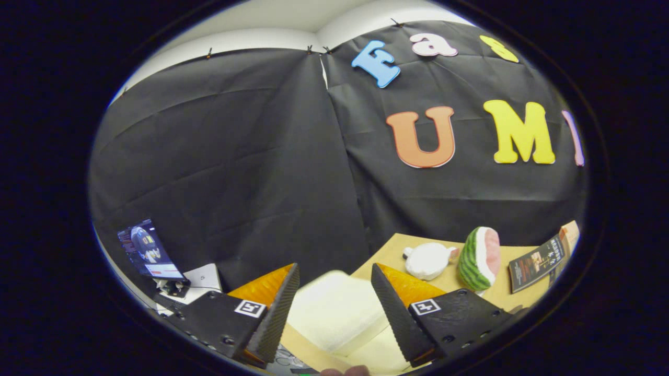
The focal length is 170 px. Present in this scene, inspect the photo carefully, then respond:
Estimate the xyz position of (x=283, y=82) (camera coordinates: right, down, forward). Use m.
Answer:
(-0.329, -0.727, 0.739)

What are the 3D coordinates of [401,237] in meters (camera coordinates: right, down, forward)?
(0.325, 0.283, 0.815)

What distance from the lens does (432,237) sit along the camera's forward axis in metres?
0.760

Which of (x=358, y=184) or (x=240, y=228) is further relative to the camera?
(x=358, y=184)

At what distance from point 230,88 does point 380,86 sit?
0.834 metres

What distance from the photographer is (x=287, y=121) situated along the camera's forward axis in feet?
2.577

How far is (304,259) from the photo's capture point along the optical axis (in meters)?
0.864

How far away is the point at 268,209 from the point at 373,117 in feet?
2.567

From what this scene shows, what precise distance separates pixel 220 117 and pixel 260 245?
2.577 ft

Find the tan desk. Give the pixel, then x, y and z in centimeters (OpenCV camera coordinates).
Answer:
(387, 250), at (22.3, 32.4, 72.1)

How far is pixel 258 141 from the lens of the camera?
726 millimetres

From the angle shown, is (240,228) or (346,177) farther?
(346,177)

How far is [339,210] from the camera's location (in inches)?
37.30

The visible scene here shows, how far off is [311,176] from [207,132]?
63.0cm

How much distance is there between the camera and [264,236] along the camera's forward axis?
0.766m

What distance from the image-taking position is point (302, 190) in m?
0.849

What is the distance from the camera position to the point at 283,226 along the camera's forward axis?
2.651 feet
